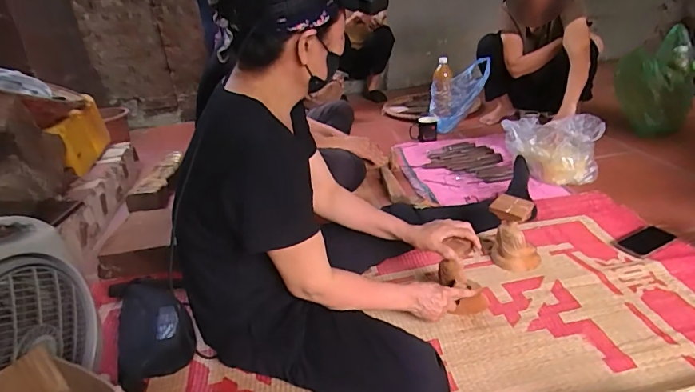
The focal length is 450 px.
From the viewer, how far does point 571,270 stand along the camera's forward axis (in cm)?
108.1

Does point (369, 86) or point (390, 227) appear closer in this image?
point (390, 227)

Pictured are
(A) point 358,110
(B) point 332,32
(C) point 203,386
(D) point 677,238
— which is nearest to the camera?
(B) point 332,32

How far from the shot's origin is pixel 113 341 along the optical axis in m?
1.031

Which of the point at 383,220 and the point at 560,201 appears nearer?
the point at 383,220

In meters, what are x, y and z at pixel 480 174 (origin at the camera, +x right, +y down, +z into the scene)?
(0.478, -0.079, 1.607)

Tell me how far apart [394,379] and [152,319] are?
0.545 m

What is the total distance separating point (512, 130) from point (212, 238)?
1.227m

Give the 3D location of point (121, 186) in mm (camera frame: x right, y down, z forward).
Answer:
(-832, -34, 1644)

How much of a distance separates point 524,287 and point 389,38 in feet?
6.065

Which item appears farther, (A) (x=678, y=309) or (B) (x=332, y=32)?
(A) (x=678, y=309)

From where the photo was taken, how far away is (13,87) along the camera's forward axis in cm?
130.8

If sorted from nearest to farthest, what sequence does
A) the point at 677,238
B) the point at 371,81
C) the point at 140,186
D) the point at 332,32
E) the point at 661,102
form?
the point at 332,32 < the point at 677,238 < the point at 140,186 < the point at 661,102 < the point at 371,81

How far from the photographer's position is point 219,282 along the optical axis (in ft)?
2.599

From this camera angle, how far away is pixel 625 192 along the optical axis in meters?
1.533

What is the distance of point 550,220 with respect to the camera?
128.7 cm

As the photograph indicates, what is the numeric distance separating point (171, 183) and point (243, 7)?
3.661 feet

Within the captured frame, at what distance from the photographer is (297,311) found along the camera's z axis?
0.809 m

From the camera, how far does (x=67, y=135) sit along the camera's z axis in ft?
4.843

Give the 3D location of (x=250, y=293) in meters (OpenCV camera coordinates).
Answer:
(-0.171, 0.171, 0.790)

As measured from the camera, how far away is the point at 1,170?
1.179 m

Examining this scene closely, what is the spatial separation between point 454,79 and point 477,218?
0.920 metres

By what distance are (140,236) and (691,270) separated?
4.487 feet
